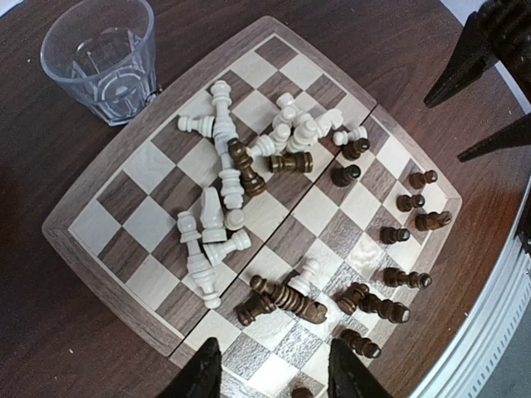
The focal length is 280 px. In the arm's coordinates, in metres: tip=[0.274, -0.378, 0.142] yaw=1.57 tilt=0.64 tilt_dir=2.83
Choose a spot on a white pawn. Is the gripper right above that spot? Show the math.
White pawn: pixel (216, 252)
Where the gripper would land: (244, 306)
Error right in the image: about -0.020 m
Error up in the image: about 0.038 m
Image right, in the arm's axes = (cos(yaw), sin(yaw)) = (cos(1.57), sin(1.57)) = (0.001, 1.000)
Image up, in the arm's axes = (-sin(yaw), cos(yaw)) = (-1.000, 0.001)
Move = error right * image right + error up * image up = -0.020 * (0.001, 1.000) + 0.038 * (-1.000, 0.001) = (-0.038, -0.020) m
Goal = tip + move = (0.274, -0.378) + (-0.038, -0.020) = (0.236, -0.398) m
Distance to move = sqrt((-0.038)^2 + (-0.020)^2) = 0.043 m
Lined up (within 0.02 m)? 0.043 >= 0.02, so no
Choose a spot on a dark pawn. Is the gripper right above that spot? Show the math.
Dark pawn: pixel (343, 176)
Where the gripper would land: (244, 306)
Error right in the image: about 0.073 m
Error up in the image: about 0.096 m
Image right, in the arm's axes = (cos(yaw), sin(yaw)) = (cos(1.57), sin(1.57)) = (0.001, 1.000)
Image up, in the arm's axes = (-sin(yaw), cos(yaw)) = (-1.000, 0.001)
Move = error right * image right + error up * image up = 0.073 * (0.001, 1.000) + 0.096 * (-1.000, 0.001) = (-0.096, 0.073) m
Goal = tip + move = (0.274, -0.378) + (-0.096, 0.073) = (0.178, -0.305) m
Distance to move = sqrt((-0.096)^2 + 0.073^2) = 0.121 m
Lined up (within 0.02 m)? 0.121 >= 0.02, so no
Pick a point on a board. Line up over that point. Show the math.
Board: pixel (111, 227)
Where the gripper would land: (244, 306)
Error right in the image: about -0.100 m
Error up in the image: about 0.053 m
Image right, in the arm's axes = (cos(yaw), sin(yaw)) = (cos(1.57), sin(1.57)) = (0.001, 1.000)
Image up, in the arm's axes = (-sin(yaw), cos(yaw)) = (-1.000, 0.001)
Move = error right * image right + error up * image up = -0.100 * (0.001, 1.000) + 0.053 * (-1.000, 0.001) = (-0.053, -0.100) m
Goal = tip + move = (0.274, -0.378) + (-0.053, -0.100) = (0.221, -0.478) m
Distance to move = sqrt((-0.053)^2 + (-0.100)^2) = 0.113 m
Already lined up (within 0.02 m)? 0.113 >= 0.02, so no
